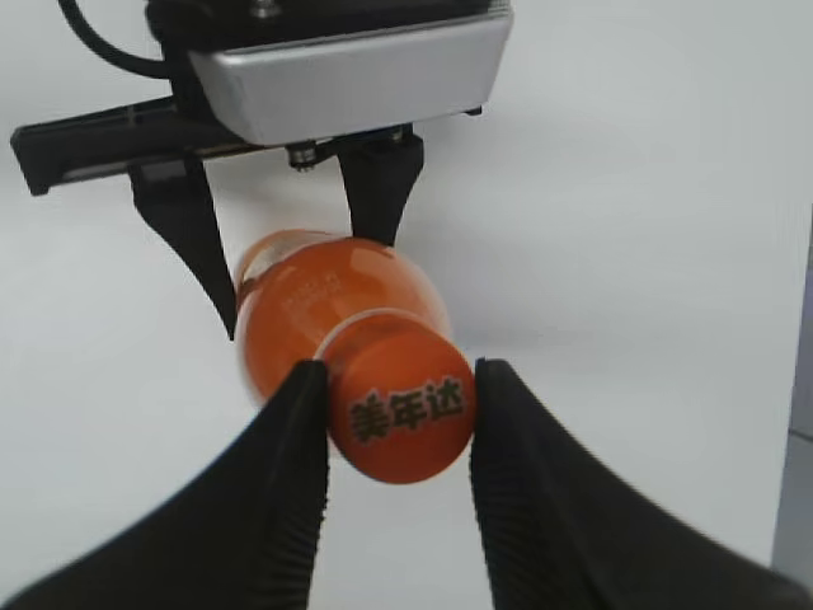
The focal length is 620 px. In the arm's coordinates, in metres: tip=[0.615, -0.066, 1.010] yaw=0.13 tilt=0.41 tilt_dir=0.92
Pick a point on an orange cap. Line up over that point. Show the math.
Orange cap: pixel (403, 409)
Spot straight below the gripper: (403, 412)
Error right in the image ≈ -0.003 m
Error up in the image ≈ 0.003 m
Image right, in the arm's axes = (cos(yaw), sin(yaw)) = (cos(0.13), sin(0.13)) = (0.992, 0.130)
Image up, in the arm's axes = (-sin(yaw), cos(yaw)) = (-0.130, 0.992)
Move = error right × image right + error up × image up = -0.003 × (0.992, 0.130) + 0.003 × (-0.130, 0.992) = (-0.003, 0.003) m
Goal = tip + move = (0.615, -0.066) + (-0.003, 0.003) = (0.612, -0.063) m
Distance to move = √((-0.003)² + 0.003²) = 0.004 m
Lined up to begin with (within 0.02 m)? 0.004 < 0.02, so yes
